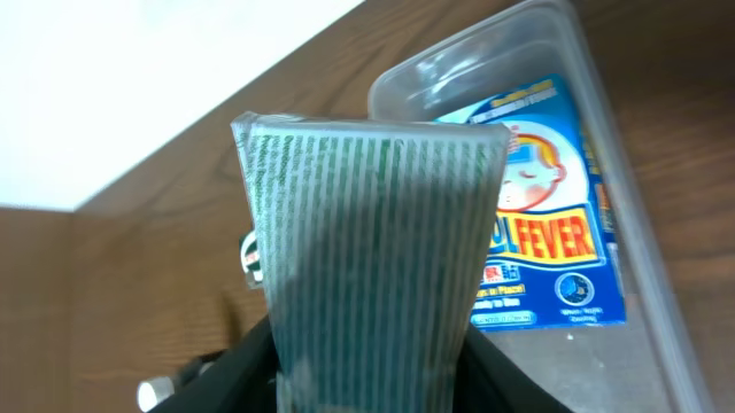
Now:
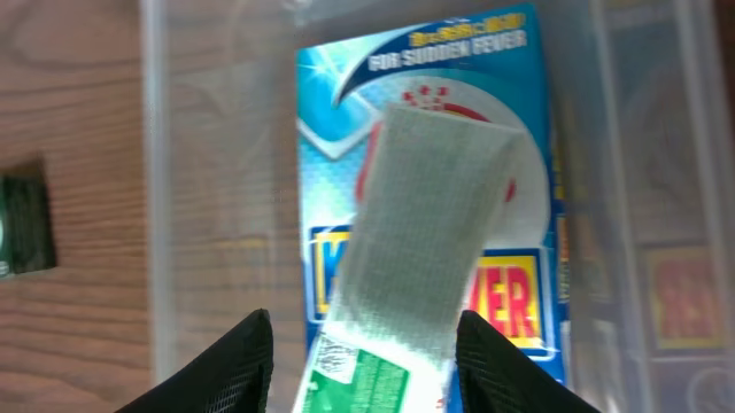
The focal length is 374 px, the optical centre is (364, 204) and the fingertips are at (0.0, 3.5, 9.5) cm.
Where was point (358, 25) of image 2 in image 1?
[461, 102]
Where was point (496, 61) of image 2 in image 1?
[543, 106]
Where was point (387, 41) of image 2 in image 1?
[479, 107]
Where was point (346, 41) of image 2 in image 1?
[456, 112]
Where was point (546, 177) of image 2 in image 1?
[582, 162]
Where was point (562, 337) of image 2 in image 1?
[610, 251]
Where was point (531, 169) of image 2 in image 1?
[572, 159]
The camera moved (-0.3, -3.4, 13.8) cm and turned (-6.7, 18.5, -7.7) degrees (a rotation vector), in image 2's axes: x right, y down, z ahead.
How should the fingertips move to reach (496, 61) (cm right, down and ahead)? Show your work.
In image 1: (543, 106)
Lens distortion: small
Without the rotation = (543, 106) rotated by (6.7, -18.5, 7.7) degrees = (427, 85)
Parallax in x = 427 − 496 = -69 px
Pixels from centre = 427 − 364 = 63 px
Depth = (focal length × move right − pixels from centre × move ahead) / parallax = (374 × (-0.3) − 63 × 13.8) / (-69) = (-112.2 − 869.4) / (-69) = -981.6 / (-69) = 14.2 cm
Right of the camera = (x − centre x) × depth / focal length = (496 − 364) × 14.2 / 374 = 5.0 cm
Down from the camera = (y − centre y) × depth / focal length = (61 − 204) × 14.2 / 374 = -5.4 cm
Offset = (right, down, depth) − fingertips = (5.0, -5.4, 14.2) − (0.0, 3.5, 9.5) = (5.0, -8.9, 4.7) cm
Would closing now pinch that exact spot? no
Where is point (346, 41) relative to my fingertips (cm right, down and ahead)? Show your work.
In image 1: (456, 112)
Lens distortion: small
Without the rotation = (456, 112) rotated by (6.7, -18.5, 7.7) degrees = (349, 73)
Parallax in y = 73 − 41 = 32 px
Pixels from centre = 73 − 204 = -131 px
Depth = (focal length × move down − pixels from centre × move ahead) / parallax = (374 × (-3.4) − (-131) × 13.8) / 32 = (-1271.6 − (-1807.8)) / 32 = 536.2 / 32 = 16.8 cm
Right of the camera = (x − centre x) × depth / focal length = (346 − 364) × 16.8 / 374 = -0.8 cm
Down from the camera = (y − centre y) × depth / focal length = (41 − 204) × 16.8 / 374 = -7.3 cm
Offset = (right, down, depth) − fingertips = (-0.8, -7.3, 16.8) − (0.0, 3.5, 9.5) = (-0.8, -10.8, 7.3) cm
Would closing now pinch that exact spot? no
